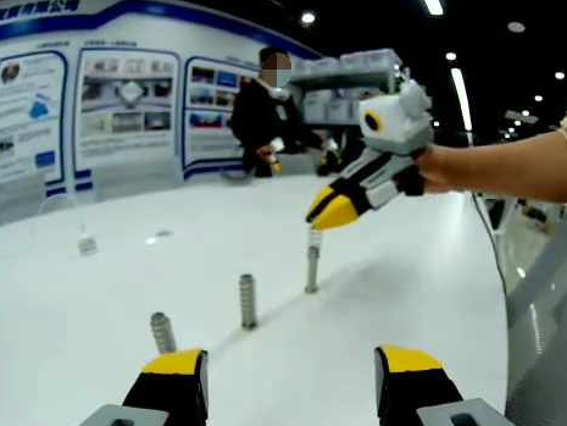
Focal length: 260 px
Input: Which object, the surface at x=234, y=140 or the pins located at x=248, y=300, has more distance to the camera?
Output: the surface at x=234, y=140
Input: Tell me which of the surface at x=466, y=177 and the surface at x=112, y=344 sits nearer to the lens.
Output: the surface at x=112, y=344
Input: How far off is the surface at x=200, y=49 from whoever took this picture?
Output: 2.060 m
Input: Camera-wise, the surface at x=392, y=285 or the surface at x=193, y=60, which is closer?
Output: the surface at x=392, y=285
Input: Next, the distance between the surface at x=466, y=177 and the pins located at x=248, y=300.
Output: 0.287 m
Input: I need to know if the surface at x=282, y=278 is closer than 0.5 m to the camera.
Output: yes
